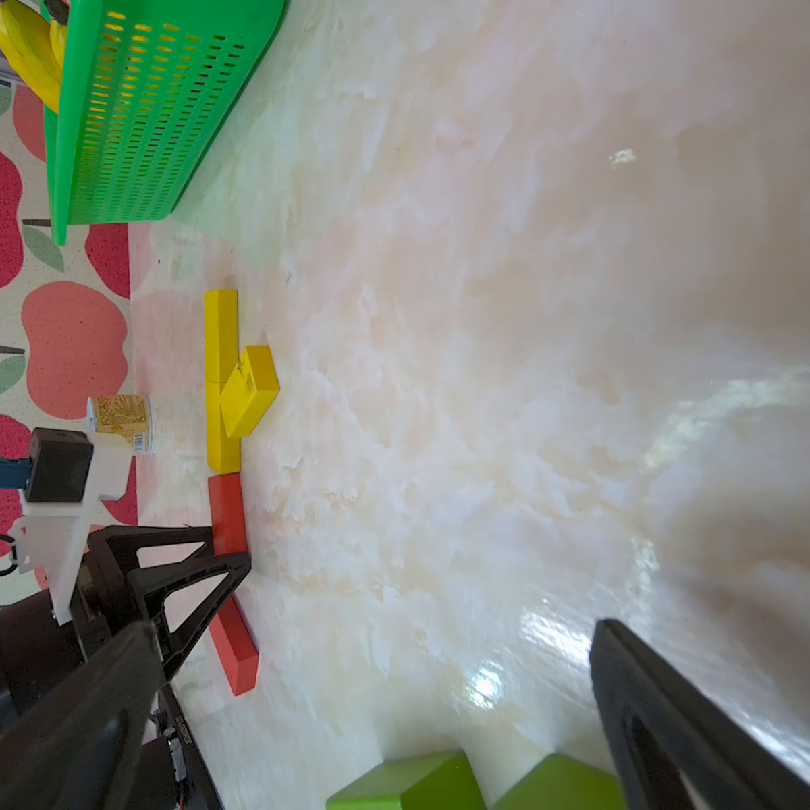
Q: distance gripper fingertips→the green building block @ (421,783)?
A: 8.8 centimetres
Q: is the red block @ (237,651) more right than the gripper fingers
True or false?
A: False
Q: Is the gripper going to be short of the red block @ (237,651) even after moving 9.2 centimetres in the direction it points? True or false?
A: True
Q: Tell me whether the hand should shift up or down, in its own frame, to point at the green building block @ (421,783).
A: Down
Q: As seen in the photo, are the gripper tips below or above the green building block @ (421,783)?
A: Above
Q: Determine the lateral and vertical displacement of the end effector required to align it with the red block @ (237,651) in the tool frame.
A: Left: 9.0 centimetres / down: 20.1 centimetres
